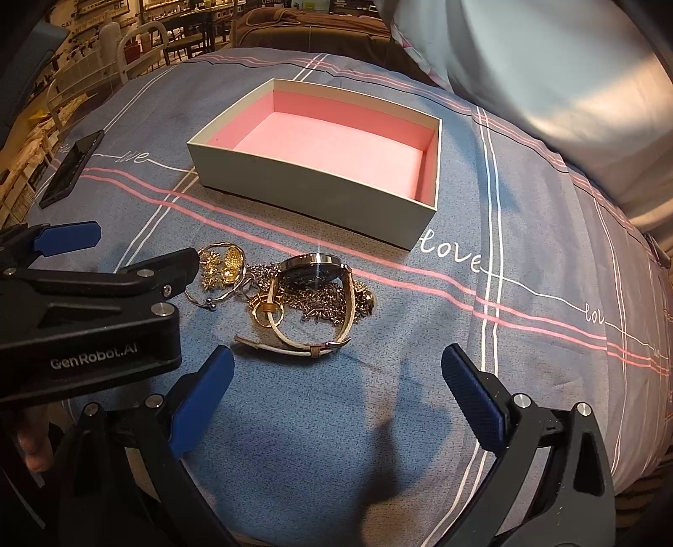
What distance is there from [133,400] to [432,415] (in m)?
0.200

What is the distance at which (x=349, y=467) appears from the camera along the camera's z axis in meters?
0.120

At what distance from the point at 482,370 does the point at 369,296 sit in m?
0.109

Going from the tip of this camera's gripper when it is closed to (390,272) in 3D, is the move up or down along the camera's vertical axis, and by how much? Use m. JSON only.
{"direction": "up", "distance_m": 0.036}

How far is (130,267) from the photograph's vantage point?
7.5 centimetres

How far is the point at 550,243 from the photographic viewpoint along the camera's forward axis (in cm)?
23.9

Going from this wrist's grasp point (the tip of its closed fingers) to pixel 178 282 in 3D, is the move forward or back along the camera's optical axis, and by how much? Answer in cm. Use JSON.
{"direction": "back", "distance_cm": 3.5}

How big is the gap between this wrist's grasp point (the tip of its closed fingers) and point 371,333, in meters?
0.043

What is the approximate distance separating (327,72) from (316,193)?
1.041ft

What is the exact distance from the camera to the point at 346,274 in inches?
6.27

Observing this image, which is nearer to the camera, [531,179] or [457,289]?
[457,289]

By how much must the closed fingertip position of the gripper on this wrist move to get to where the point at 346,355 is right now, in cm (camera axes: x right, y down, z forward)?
(0.5, 1.6, 2.8)

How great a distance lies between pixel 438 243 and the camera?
0.672 ft

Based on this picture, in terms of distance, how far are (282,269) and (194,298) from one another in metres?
0.071

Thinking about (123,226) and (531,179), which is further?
(531,179)

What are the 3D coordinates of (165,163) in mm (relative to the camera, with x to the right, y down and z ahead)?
(-187, -119, 220)

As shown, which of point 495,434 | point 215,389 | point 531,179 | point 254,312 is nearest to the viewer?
point 495,434

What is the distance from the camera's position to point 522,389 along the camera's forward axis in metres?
0.161

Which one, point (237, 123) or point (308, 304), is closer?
point (308, 304)

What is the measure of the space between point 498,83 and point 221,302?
22.43 inches

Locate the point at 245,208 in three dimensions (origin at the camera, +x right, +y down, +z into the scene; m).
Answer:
(-0.076, -0.053, 0.203)

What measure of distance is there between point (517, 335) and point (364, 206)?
178mm

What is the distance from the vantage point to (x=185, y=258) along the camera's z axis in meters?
0.108

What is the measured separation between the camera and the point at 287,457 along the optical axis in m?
0.120

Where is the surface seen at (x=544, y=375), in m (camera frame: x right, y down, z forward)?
(0.193, 0.096, 0.167)

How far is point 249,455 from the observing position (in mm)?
117

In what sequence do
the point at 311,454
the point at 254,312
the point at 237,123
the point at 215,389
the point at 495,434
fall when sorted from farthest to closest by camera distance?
1. the point at 237,123
2. the point at 254,312
3. the point at 311,454
4. the point at 215,389
5. the point at 495,434
